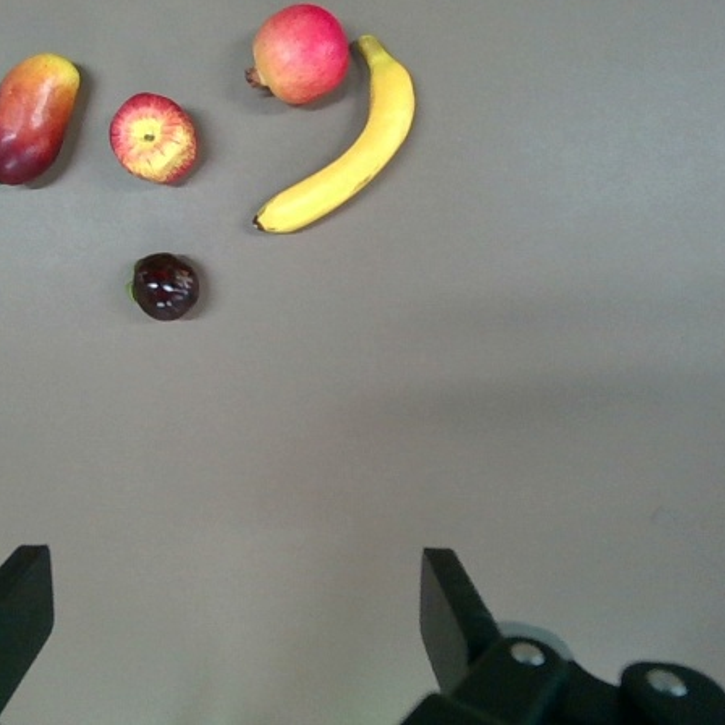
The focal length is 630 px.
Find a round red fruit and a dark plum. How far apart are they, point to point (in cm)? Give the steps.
Round red fruit: pixel (301, 54), depth ≈ 49.5 cm
Dark plum: pixel (165, 287), depth ≈ 54.6 cm
Gap in the image plane ≈ 21.5 cm
Depth gap = 54.6 - 49.5 = 5.1 cm
Distance = sqrt(gap in the image plane^2 + depth gap^2) = sqrt(21.5^2 + 5.1^2) = 22.1 cm
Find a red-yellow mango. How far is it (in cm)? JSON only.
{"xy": [29, 118], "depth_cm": 52.7}
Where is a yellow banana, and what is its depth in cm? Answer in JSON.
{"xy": [351, 149], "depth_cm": 54.3}
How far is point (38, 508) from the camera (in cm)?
64.1
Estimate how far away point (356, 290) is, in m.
0.589
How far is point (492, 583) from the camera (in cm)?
62.9
